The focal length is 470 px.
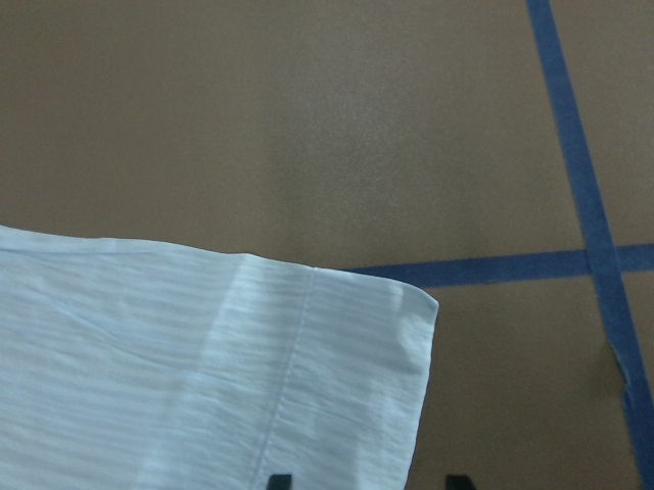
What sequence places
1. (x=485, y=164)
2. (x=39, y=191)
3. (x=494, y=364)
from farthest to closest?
(x=39, y=191) → (x=485, y=164) → (x=494, y=364)

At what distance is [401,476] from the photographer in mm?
157

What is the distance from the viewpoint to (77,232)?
0.668 feet

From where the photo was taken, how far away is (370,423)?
16.3 cm

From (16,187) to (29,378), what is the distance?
3.46 inches

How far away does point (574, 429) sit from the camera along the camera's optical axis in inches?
6.21

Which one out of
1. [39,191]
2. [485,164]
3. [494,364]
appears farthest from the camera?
[39,191]

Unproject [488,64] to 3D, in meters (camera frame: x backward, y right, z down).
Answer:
(-0.207, 0.070, -0.078)

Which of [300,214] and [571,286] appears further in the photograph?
[300,214]

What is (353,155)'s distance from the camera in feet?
0.656

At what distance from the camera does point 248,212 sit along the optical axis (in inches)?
7.76

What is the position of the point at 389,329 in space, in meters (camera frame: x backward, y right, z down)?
(-0.172, 0.022, 0.031)

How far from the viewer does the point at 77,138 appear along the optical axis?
22.0 centimetres

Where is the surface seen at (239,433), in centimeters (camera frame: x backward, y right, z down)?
(-16.7, -3.1, 6.7)

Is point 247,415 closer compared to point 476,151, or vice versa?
point 247,415

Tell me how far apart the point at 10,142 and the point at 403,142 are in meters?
0.184

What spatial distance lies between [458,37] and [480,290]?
0.383ft

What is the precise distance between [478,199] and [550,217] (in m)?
0.027

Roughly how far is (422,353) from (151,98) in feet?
0.549

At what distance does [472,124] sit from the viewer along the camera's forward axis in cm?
19.8

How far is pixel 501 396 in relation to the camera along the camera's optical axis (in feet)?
0.537

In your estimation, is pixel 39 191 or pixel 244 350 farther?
pixel 39 191

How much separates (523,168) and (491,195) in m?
0.018
